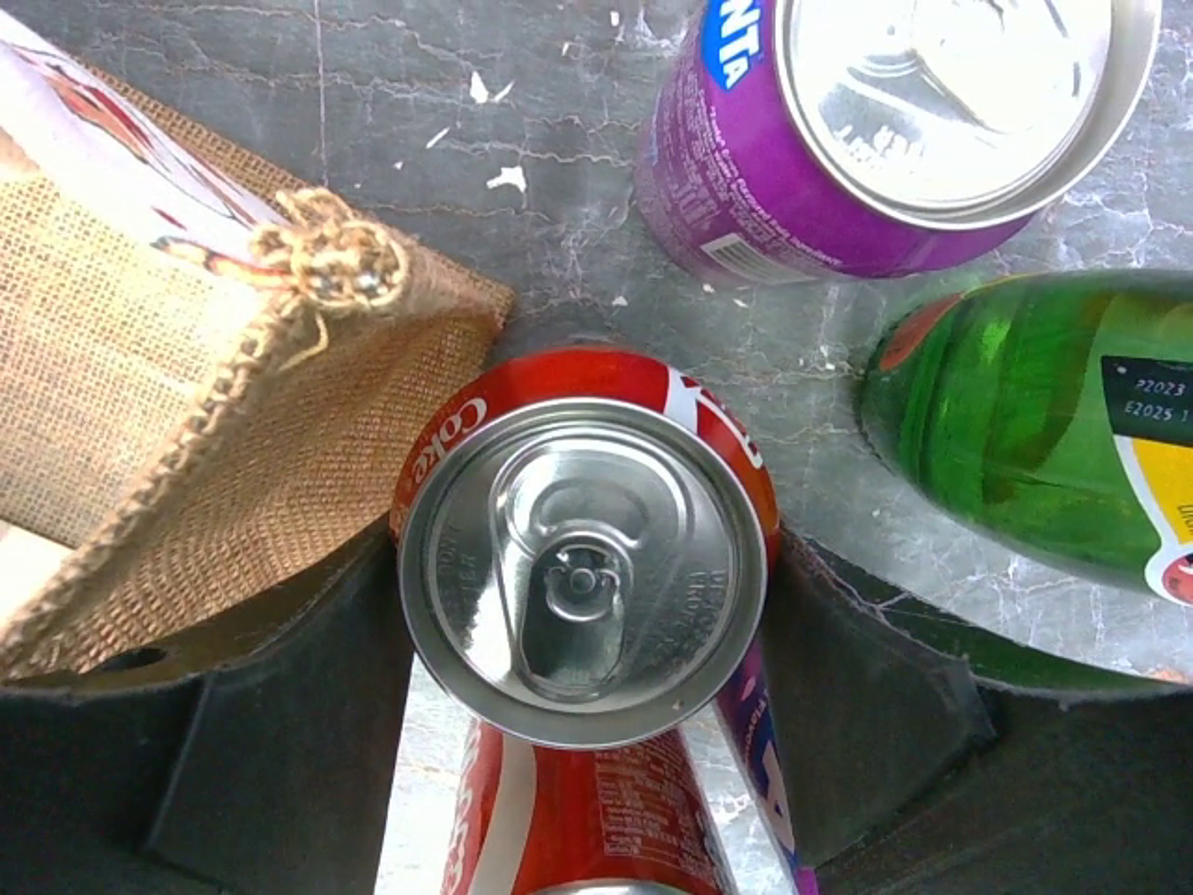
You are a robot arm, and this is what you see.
<question>How far from the camera would you say the green bottle is?
Options: 93 millimeters | 143 millimeters</question>
<answer>143 millimeters</answer>
<question>How wide does the hand have to open to take the red Coca-Cola can seen at x=586, y=517?
Options: 90 millimeters | 60 millimeters</question>
<answer>60 millimeters</answer>
<question>Figure out whether the bag seen at x=200, y=325 or the red Coca-Cola can seen at x=586, y=517 is nearer the camera.
Options: the red Coca-Cola can | the bag</question>
<answer>the red Coca-Cola can</answer>
